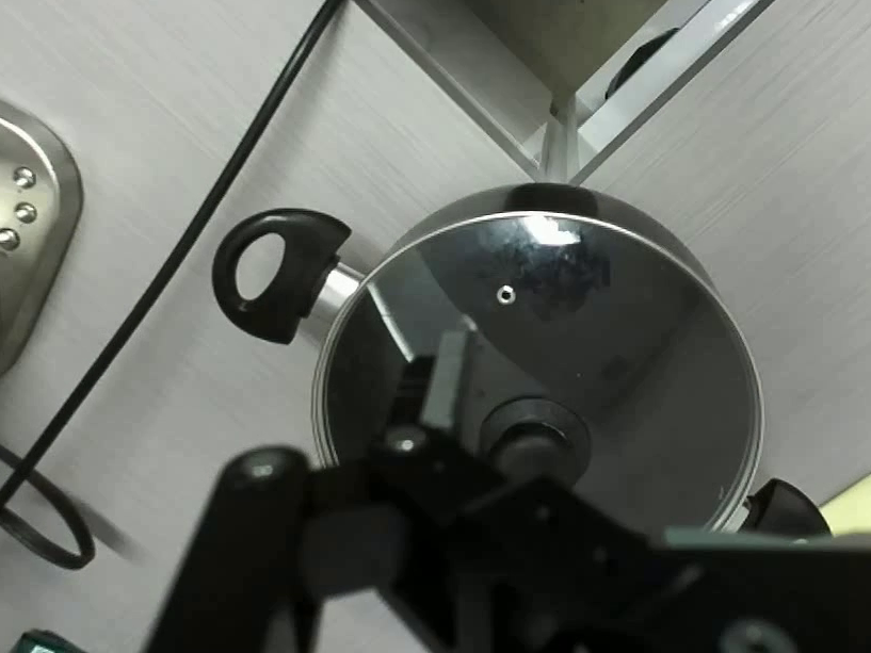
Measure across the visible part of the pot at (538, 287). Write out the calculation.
Real size ~ 29.4 cm
Edges: (212, 275), (758, 390)
Apparent size = sqrt((758 - 212)**2 + (390 - 275)**2) = 558 px
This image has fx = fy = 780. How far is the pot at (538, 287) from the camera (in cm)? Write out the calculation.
Depth = focal length * real size / apparent size = 780 * 29.4 / 558 = 41.1 cm
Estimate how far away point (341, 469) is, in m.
0.116
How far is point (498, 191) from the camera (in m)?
0.442
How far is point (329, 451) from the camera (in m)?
0.439
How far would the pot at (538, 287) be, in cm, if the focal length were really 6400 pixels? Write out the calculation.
Depth = focal length * real size / apparent size = 6400 * 29.4 / 558 = 337.2 cm
